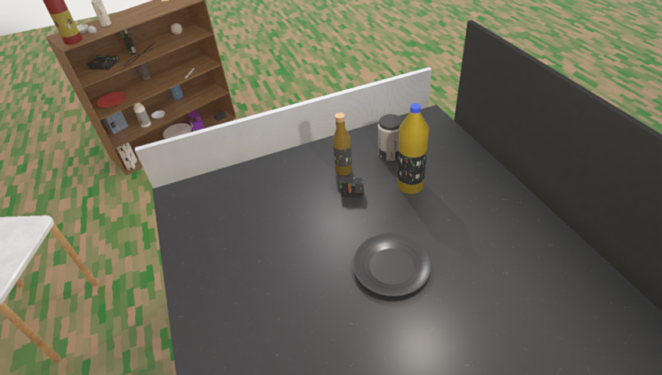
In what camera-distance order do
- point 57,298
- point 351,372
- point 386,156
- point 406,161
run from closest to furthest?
point 351,372
point 406,161
point 386,156
point 57,298

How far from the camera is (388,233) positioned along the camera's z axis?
132.2 cm

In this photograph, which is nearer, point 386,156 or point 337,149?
point 337,149

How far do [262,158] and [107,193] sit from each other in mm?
1468

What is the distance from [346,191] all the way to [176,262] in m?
0.568

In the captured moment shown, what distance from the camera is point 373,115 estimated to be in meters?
1.846

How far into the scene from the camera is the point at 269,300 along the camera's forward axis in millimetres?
1207

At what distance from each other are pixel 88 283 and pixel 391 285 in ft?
5.471

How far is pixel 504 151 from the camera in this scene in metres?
1.673

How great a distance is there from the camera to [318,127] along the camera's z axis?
5.844ft

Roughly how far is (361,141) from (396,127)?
0.222 meters

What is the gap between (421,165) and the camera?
1.391 m

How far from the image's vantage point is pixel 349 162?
1525 millimetres

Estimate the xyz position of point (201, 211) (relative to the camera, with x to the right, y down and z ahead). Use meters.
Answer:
(-0.433, 0.079, 1.480)

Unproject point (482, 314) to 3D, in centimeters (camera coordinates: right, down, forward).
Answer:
(38.4, 32.3, 112.9)

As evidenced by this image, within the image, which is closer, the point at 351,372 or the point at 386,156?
the point at 351,372

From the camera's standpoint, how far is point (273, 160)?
1.647 m
